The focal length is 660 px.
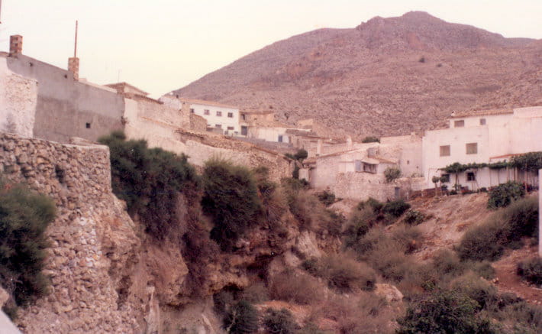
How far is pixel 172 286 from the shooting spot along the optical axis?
1552 centimetres

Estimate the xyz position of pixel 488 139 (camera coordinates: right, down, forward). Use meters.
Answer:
(12.84, -1.62, 38.69)

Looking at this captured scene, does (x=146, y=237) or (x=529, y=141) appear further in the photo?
(x=529, y=141)

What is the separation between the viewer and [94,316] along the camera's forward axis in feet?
36.2

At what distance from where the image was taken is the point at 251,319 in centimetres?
1820

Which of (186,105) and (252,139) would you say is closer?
(186,105)

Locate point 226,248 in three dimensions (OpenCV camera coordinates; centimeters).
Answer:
(-131, 237, 1927)

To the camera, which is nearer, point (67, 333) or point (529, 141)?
point (67, 333)

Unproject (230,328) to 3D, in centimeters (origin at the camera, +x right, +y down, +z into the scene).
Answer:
(-110, 432, 1762)

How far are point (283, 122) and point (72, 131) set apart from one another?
58.7 meters

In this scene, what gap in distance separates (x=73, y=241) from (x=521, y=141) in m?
33.1

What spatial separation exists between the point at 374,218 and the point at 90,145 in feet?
87.0

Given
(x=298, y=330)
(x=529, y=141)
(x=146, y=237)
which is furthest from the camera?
(x=529, y=141)

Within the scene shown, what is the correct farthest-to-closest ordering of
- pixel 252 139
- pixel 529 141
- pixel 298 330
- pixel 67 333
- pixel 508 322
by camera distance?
pixel 252 139, pixel 529 141, pixel 508 322, pixel 298 330, pixel 67 333

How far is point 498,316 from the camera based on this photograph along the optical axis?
23.7 m

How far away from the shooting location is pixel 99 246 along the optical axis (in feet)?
37.6

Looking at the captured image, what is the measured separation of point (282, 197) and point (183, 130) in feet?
17.8

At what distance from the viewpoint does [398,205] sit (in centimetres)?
3819

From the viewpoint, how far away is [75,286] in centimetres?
1062

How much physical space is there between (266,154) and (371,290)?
21.9ft

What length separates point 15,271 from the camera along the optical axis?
9273 millimetres

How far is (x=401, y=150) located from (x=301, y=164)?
23.3ft

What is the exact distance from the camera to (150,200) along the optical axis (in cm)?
1534
